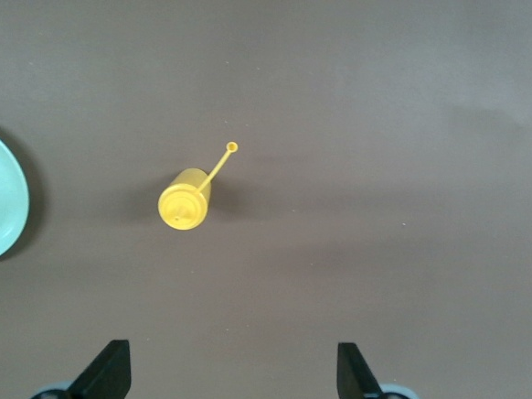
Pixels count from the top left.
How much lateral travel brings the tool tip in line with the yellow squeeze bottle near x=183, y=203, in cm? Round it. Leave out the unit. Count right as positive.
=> -6
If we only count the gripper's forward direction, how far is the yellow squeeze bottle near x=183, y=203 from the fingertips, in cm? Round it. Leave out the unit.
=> 18
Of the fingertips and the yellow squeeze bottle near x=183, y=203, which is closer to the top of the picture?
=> the yellow squeeze bottle near x=183, y=203
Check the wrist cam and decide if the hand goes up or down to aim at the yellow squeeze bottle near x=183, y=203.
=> up
